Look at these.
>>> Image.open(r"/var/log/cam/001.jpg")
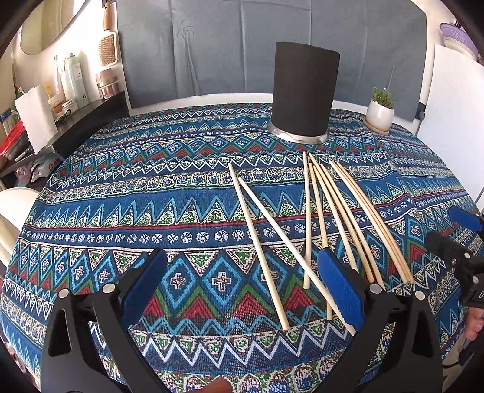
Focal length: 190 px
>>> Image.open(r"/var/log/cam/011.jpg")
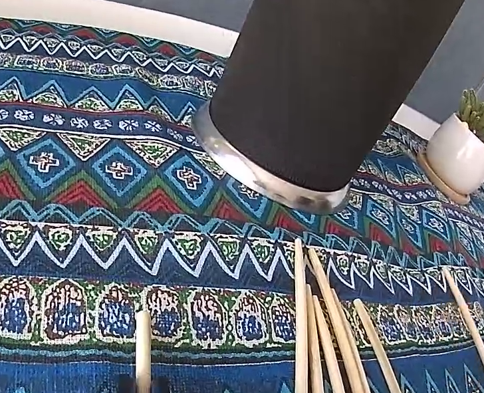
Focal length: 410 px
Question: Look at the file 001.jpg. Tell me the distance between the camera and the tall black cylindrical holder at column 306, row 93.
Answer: 23.5 cm.

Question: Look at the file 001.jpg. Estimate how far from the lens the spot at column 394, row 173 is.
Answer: 22.1 cm.

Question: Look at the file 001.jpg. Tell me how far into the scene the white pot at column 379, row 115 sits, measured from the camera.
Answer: 33.7 cm.

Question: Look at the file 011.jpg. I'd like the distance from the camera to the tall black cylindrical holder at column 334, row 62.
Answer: 19.9 cm.

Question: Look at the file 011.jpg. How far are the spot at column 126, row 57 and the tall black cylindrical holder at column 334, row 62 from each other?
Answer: 17.9 cm.

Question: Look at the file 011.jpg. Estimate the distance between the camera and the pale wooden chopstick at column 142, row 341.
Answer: 12.6 cm.

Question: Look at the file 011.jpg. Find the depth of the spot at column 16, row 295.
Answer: 12.3 cm.

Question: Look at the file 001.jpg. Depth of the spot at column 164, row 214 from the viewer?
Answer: 17.9 cm.

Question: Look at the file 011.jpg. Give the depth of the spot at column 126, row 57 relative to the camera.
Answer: 30.8 cm.

